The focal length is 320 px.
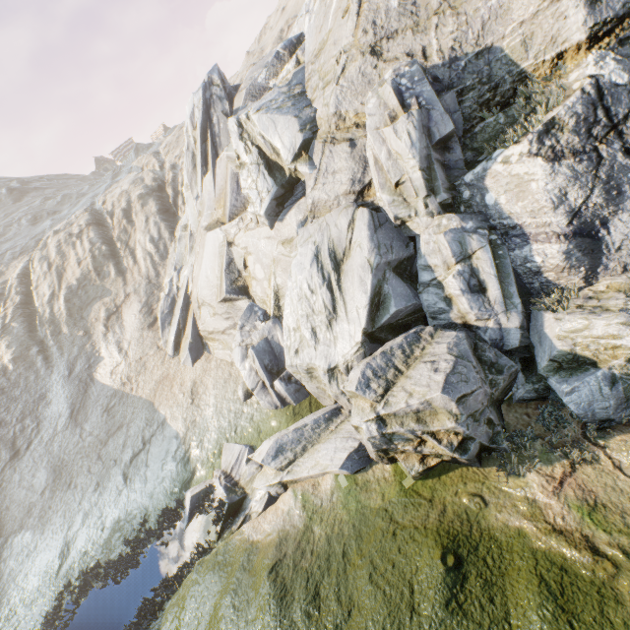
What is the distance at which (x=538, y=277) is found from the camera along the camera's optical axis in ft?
25.1

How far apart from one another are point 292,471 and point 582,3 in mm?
13747

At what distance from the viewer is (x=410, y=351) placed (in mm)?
8039

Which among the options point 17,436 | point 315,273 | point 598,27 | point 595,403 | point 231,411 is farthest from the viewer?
point 17,436

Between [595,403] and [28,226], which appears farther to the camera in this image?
[28,226]

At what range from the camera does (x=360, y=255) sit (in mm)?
9719

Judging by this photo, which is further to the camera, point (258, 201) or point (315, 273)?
point (258, 201)

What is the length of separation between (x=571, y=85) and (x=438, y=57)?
3667 millimetres

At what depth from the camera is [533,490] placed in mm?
6219

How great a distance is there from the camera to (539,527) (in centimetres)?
572

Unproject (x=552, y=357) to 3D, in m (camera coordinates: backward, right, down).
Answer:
(-6.86, 5.18, 0.93)

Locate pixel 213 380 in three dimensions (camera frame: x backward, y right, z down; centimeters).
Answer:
(-1700, -550, 353)

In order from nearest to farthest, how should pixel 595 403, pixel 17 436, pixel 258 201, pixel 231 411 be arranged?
pixel 595 403, pixel 258 201, pixel 231 411, pixel 17 436

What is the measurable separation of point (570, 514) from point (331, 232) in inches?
373

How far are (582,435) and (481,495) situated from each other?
235cm

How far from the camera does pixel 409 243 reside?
9844 millimetres

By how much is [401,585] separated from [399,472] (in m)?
2.34

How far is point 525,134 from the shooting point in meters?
7.39

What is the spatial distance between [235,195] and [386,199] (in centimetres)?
996

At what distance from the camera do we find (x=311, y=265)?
437 inches

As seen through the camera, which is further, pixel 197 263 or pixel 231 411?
pixel 197 263

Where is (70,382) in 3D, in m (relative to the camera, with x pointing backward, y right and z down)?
(-22.84, -17.74, 4.89)

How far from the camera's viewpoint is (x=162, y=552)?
11789mm
